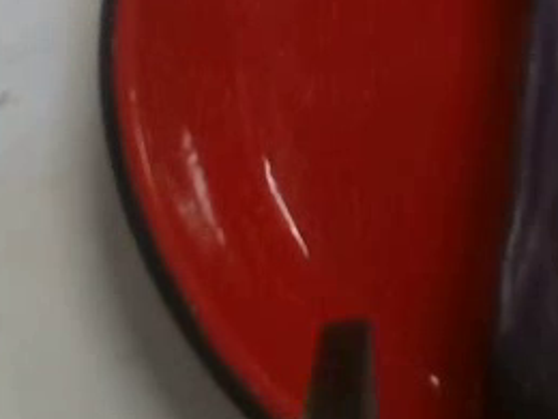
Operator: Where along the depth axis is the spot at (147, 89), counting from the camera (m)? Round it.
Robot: 0.27 m
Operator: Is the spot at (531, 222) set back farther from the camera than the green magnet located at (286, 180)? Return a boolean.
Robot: Can't see any green magnet
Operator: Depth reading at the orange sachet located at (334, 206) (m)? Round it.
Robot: Orange sachet not found
